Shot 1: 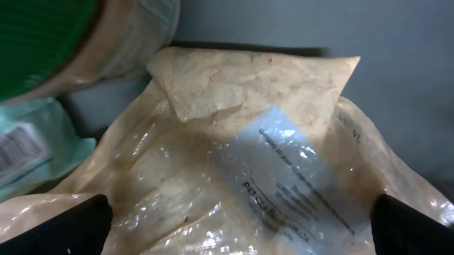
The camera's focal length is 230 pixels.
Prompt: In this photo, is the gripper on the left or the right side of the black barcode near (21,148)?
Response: Right.

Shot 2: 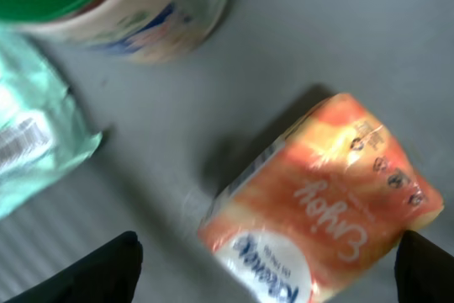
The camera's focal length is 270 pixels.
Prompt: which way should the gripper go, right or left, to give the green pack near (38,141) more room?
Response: Right.

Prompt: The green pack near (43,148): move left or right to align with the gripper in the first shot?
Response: Right.

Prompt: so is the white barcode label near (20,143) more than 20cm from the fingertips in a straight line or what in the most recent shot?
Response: No.

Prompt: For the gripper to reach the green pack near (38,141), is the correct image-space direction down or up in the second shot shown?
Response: Up.

